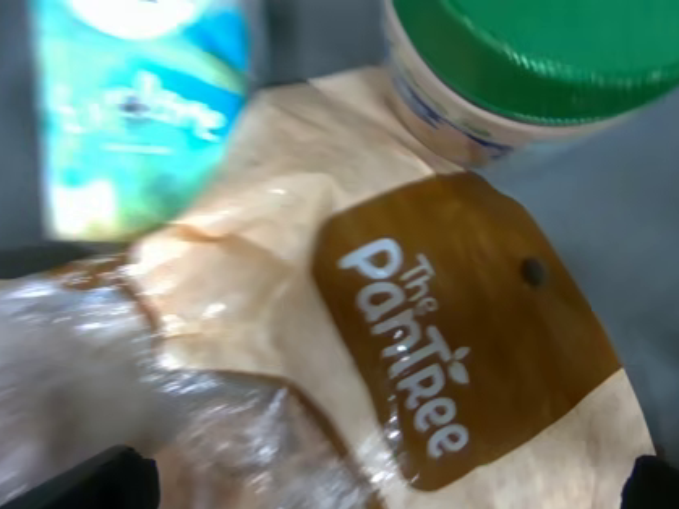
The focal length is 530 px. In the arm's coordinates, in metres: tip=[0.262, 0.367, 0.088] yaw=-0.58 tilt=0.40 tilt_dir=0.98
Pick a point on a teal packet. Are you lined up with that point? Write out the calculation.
Teal packet: at (145, 59)
Spot straight below the gripper: (382, 428)
Error right in the picture ≈ -0.057 m
Error up in the picture ≈ 0.087 m
Picture right, in the arm's axes = (cos(yaw), sin(yaw)) = (cos(-0.58), sin(-0.58)) = (0.836, -0.548)
Picture up, in the arm's axes = (-sin(yaw), cos(yaw)) = (0.548, 0.836)
Move = error right · picture right + error up · picture up = -0.057 · (0.836, -0.548) + 0.087 · (0.548, 0.836) = (0.000, 0.104) m
Target = tip + move = (0.262, 0.367) + (0.000, 0.104) = (0.262, 0.471) m
Length of the move = √(0.000² + 0.104²) = 0.104 m
Lined up (within 0.02 m)? 0.104 ≥ 0.02, so no
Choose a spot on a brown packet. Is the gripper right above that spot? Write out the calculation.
Brown packet: at (354, 276)
Spot straight below the gripper: (382, 428)
Error right in the picture ≈ -0.007 m
Error up in the picture ≈ 0.036 m
Picture right, in the arm's axes = (cos(yaw), sin(yaw)) = (cos(-0.58), sin(-0.58)) = (0.836, -0.548)
Picture up, in the arm's axes = (-sin(yaw), cos(yaw)) = (0.548, 0.836)
Move = error right · picture right + error up · picture up = -0.007 · (0.836, -0.548) + 0.036 · (0.548, 0.836) = (0.014, 0.034) m
Target = tip + move = (0.262, 0.367) + (0.014, 0.034) = (0.276, 0.401) m
Length of the move = √(0.014² + 0.034²) = 0.037 m
Lined up (within 0.02 m)? 0.037 ≥ 0.02, so no
